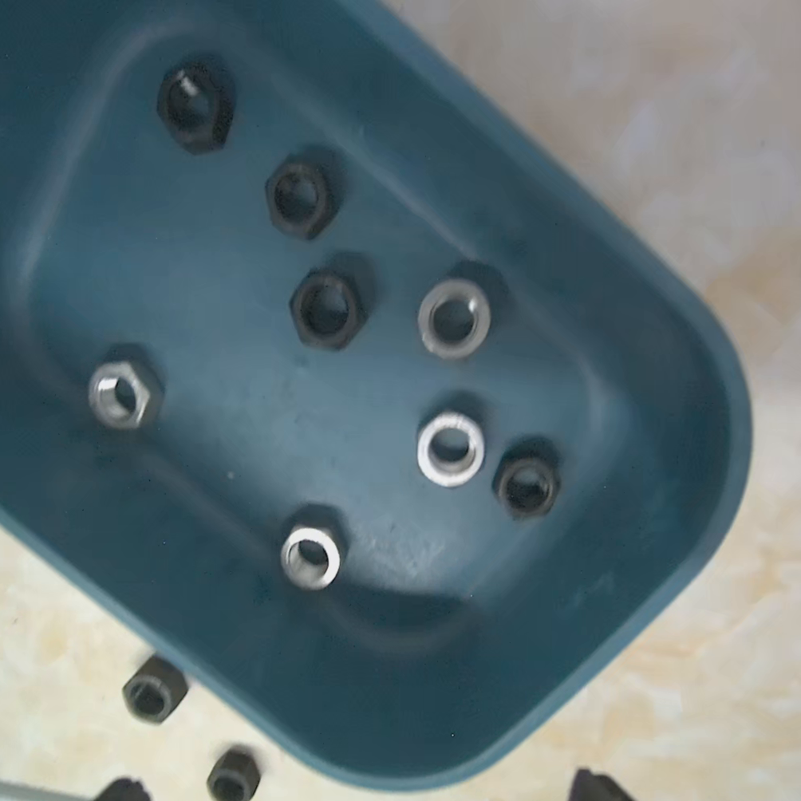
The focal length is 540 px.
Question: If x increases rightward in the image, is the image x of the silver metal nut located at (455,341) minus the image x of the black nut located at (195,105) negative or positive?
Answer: positive

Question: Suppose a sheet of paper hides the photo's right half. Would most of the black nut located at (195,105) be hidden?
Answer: no

